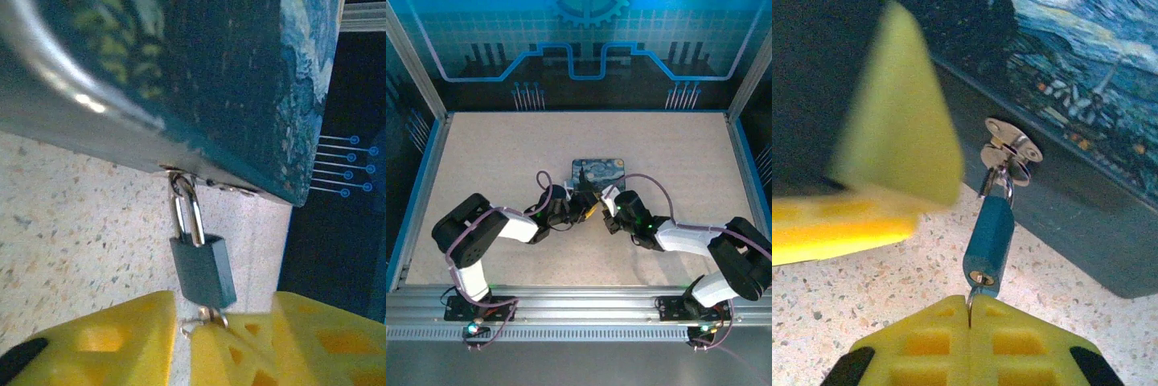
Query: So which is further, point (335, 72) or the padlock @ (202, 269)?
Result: Measured from the camera, the farther of point (335, 72) and the padlock @ (202, 269) is point (335, 72).
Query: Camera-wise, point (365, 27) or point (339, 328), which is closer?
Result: Between point (365, 27) and point (339, 328), the one closer to the camera is point (339, 328).
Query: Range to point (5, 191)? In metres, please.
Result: The range from the camera to point (5, 191) is 0.100 m.
